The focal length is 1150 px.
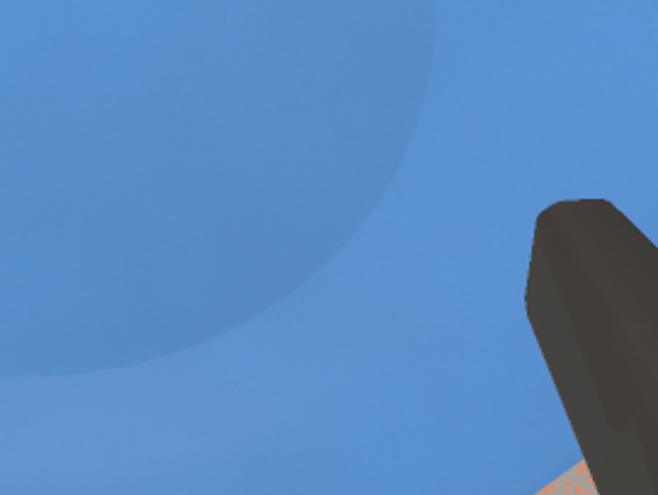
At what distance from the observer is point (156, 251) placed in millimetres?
179

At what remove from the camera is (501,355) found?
18.5cm

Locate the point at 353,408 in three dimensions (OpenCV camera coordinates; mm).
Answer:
(4, 26, 193)

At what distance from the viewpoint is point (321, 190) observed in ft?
0.58

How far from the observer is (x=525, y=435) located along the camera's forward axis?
0.19 m

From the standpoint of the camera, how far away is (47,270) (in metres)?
0.18

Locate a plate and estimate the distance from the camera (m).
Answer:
(112, 23), 0.154 m

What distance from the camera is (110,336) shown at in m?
0.19

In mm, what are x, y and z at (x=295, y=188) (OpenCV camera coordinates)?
(-5, -9, 175)

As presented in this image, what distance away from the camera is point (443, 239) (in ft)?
0.59

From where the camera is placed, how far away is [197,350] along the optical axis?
192 mm
